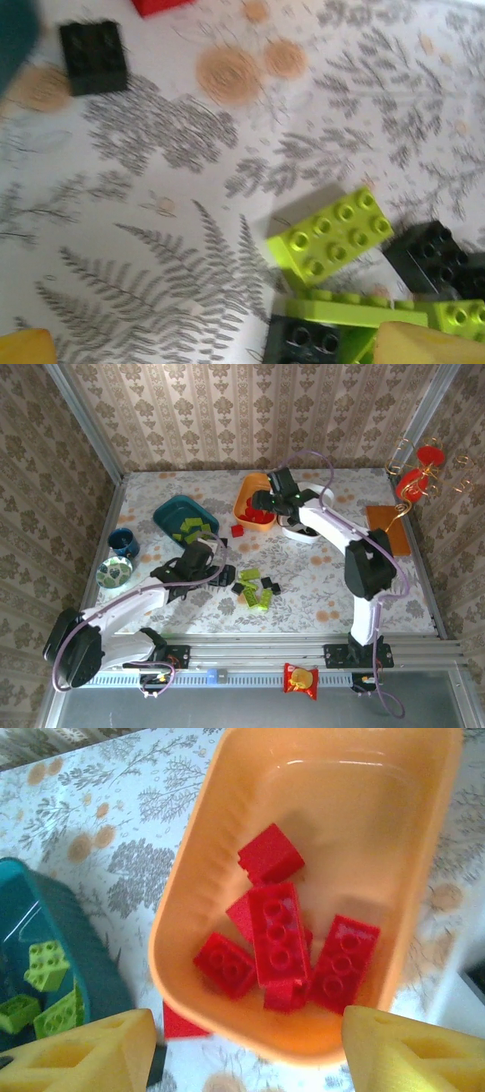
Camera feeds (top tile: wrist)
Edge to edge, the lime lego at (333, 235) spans 3.2 centimetres.
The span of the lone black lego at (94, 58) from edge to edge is 2.9 centimetres.
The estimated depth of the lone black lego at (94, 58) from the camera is 17.7 centimetres.
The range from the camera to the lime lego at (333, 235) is 18.6 centimetres.
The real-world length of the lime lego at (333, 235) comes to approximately 6.5 centimetres.
